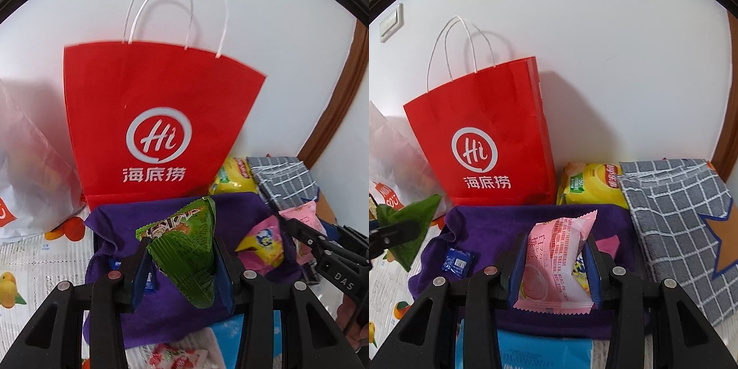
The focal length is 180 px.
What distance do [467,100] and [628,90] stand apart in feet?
0.90

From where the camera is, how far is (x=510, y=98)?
189mm

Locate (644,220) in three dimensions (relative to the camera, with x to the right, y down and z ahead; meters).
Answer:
(0.131, 0.051, 0.224)

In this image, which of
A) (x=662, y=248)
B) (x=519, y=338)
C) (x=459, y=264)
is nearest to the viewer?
(x=519, y=338)

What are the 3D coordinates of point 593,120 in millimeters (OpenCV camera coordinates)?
(78, -126, 320)

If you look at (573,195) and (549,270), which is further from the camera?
(573,195)

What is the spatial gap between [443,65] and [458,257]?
1.192ft

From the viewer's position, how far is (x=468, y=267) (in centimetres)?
24.3

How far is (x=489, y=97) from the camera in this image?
19.0cm

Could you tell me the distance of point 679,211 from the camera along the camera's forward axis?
10.11 inches

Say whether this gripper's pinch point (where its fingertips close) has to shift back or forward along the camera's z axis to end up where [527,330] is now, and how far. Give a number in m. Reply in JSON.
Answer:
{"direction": "forward", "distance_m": 0.020}

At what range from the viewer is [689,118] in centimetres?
28.7

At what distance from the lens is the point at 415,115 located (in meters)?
0.20

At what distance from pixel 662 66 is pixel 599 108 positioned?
16.5 centimetres

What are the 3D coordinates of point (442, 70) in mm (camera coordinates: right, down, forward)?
(-217, -230, 238)

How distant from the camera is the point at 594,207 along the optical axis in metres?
0.29

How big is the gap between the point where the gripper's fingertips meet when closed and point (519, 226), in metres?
0.20

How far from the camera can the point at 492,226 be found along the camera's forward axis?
1.036ft

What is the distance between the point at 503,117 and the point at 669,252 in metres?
0.29

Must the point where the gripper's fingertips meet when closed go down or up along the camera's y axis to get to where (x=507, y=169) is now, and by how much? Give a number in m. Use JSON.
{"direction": "up", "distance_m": 0.067}

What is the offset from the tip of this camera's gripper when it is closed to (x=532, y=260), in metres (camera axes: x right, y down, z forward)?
(-0.015, 0.002, -0.031)

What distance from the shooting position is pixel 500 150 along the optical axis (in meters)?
0.24

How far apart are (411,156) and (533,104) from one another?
294 mm

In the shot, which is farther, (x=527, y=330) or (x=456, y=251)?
(x=456, y=251)

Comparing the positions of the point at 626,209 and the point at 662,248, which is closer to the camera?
the point at 662,248

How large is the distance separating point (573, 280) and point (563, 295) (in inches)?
0.50

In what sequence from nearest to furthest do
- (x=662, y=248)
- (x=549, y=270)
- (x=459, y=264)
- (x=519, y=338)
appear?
(x=549, y=270)
(x=519, y=338)
(x=662, y=248)
(x=459, y=264)
